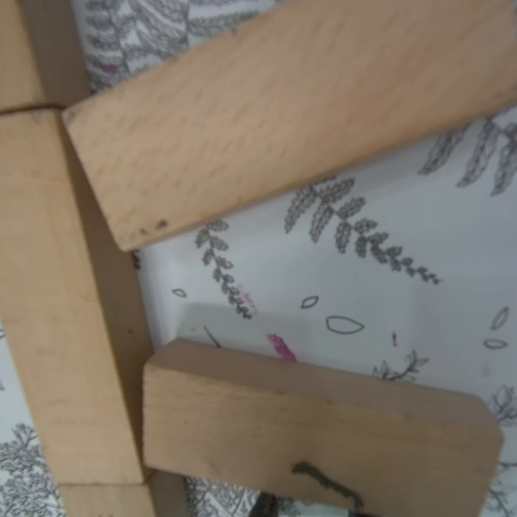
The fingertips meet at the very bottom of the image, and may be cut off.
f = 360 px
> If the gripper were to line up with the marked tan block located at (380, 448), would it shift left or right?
right
